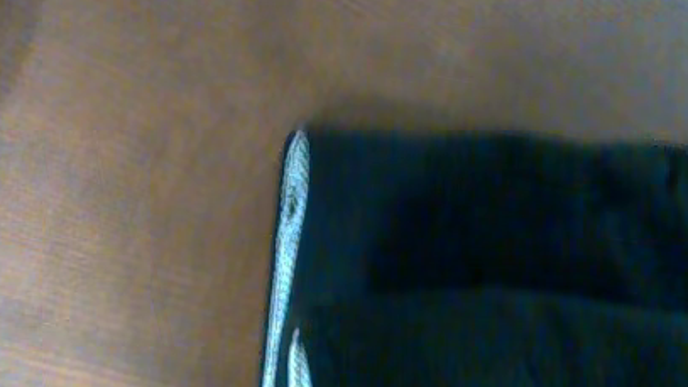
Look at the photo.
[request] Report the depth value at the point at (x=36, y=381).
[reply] about 17.1 centimetres
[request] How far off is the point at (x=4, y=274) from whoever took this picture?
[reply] about 16.7 centimetres
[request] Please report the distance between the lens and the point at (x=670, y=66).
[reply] about 23.6 centimetres
